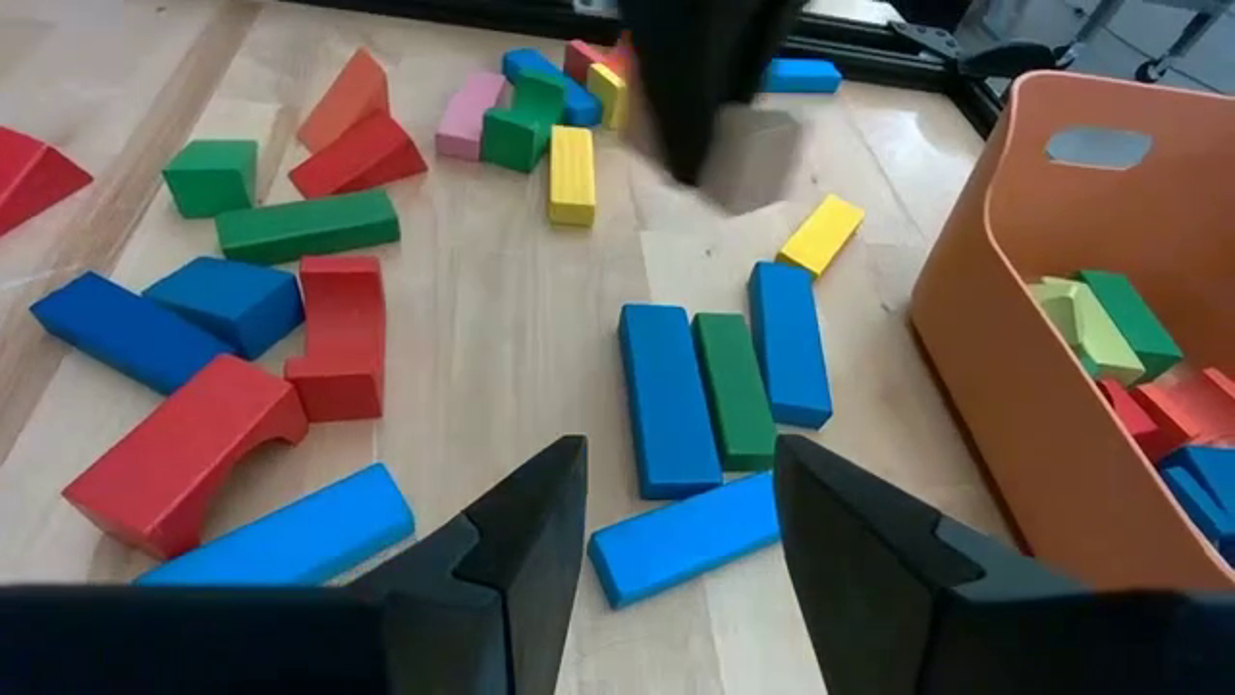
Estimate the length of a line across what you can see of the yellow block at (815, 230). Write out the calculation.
Actual size ≈ 2.6 cm
Endpoints: (802, 220), (840, 250)
Apparent size = √((840 - 802)² + (250 - 220)²) = 48 px
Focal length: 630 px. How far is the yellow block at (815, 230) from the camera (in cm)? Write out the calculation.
Depth = focal length × actual size / apparent size = 630 × 2.6 / 48 = 34.1 cm
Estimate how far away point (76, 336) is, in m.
0.22
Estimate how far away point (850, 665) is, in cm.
7.8
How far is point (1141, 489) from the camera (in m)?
0.20
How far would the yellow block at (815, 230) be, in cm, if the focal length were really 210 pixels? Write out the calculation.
Depth = focal length × actual size / apparent size = 210 × 2.6 / 48 = 11.4 cm
